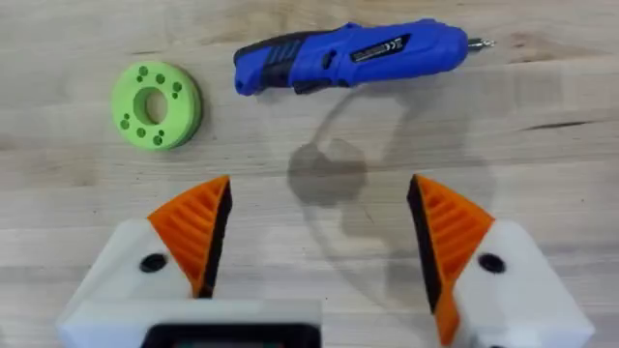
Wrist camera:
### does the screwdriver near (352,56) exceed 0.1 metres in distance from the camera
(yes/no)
Yes.

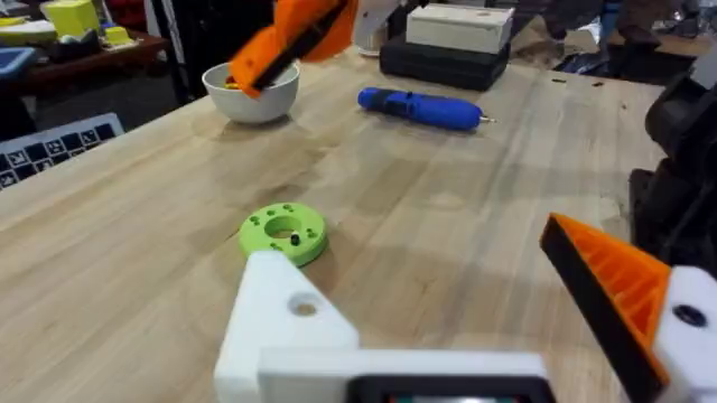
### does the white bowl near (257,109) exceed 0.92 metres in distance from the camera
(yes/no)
No.

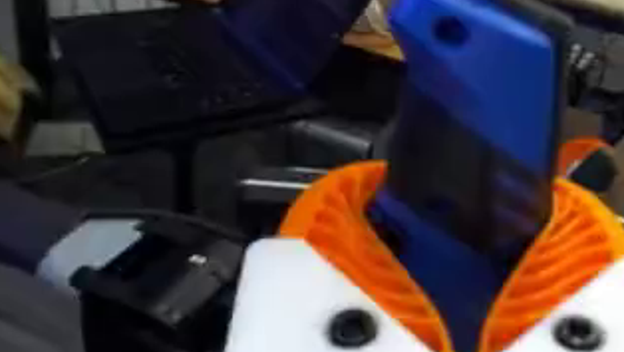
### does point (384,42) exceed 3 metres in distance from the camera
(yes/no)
No.

